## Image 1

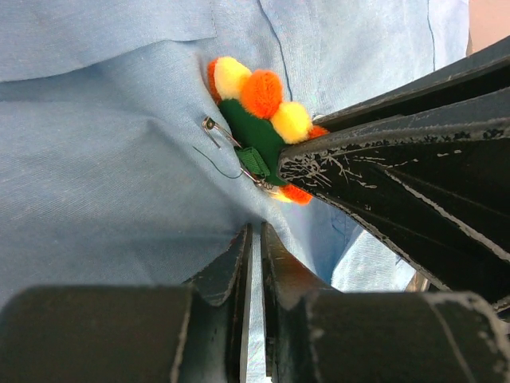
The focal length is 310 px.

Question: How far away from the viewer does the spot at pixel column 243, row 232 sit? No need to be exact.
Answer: 13 centimeters

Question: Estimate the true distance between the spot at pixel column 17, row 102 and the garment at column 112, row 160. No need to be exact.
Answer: 3 centimeters

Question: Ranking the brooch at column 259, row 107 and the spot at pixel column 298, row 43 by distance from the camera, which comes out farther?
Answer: the spot at pixel column 298, row 43

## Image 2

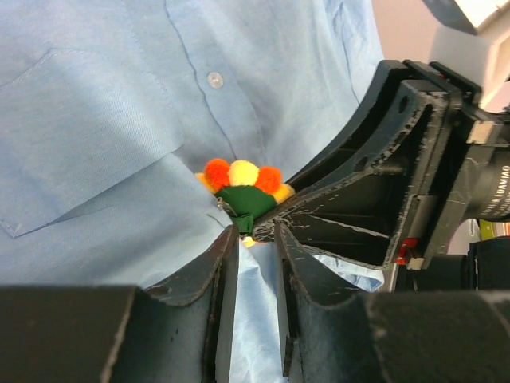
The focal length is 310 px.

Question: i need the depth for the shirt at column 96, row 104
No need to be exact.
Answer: 16 centimeters

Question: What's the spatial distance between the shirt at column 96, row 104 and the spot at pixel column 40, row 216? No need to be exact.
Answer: 6 centimeters

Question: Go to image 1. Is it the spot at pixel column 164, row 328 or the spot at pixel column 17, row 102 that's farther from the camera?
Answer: the spot at pixel column 17, row 102

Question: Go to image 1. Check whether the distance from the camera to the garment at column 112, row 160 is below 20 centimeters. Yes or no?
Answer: yes

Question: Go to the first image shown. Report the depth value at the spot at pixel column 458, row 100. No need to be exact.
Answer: 9 centimeters

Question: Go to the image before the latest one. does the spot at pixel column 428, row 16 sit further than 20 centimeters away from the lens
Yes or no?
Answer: yes

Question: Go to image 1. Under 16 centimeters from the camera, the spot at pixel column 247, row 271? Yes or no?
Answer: yes

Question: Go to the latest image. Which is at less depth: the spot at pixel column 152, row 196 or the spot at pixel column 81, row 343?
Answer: the spot at pixel column 81, row 343

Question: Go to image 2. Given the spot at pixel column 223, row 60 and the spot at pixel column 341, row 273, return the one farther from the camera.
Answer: the spot at pixel column 341, row 273

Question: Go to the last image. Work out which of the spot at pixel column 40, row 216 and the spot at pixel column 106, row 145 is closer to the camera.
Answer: the spot at pixel column 40, row 216

